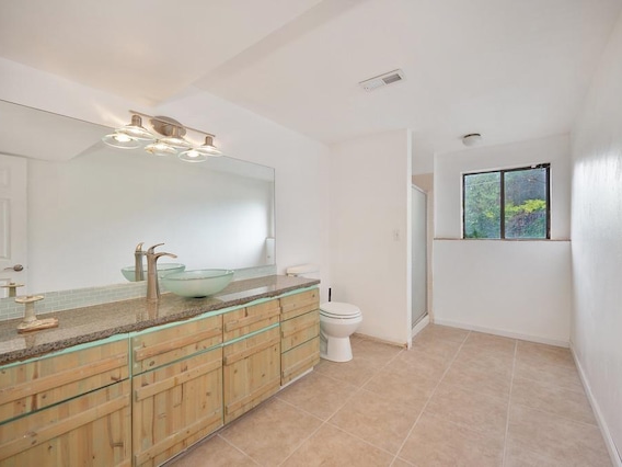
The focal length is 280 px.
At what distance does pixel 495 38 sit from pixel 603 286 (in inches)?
65.1

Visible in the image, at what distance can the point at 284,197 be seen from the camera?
118 inches

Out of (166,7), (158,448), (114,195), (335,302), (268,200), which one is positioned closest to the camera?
(166,7)

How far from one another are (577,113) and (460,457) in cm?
303

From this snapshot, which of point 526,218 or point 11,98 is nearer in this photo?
point 11,98

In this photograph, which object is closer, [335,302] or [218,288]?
[218,288]

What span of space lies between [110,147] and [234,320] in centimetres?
138

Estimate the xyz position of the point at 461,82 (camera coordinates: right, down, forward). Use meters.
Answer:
(1.13, -1.12, 2.06)

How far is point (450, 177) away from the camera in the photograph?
3860 mm

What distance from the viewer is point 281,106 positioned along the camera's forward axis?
2508 millimetres

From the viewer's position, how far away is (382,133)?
314 cm

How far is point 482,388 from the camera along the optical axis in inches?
88.8

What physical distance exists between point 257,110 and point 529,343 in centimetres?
385

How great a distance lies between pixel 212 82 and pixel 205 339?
5.91ft

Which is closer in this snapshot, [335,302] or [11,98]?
[11,98]

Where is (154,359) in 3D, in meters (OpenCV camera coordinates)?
(-0.81, 0.65, 1.48)

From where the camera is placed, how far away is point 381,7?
139 cm

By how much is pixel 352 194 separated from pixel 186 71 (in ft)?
7.21

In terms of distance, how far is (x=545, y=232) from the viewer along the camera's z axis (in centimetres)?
329

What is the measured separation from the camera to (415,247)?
3487 millimetres

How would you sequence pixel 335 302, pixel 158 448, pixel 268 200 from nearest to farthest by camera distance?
pixel 158 448 → pixel 268 200 → pixel 335 302

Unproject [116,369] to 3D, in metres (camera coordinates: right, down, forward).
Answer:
(-0.91, 0.64, 1.36)

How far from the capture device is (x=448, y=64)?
1833 mm
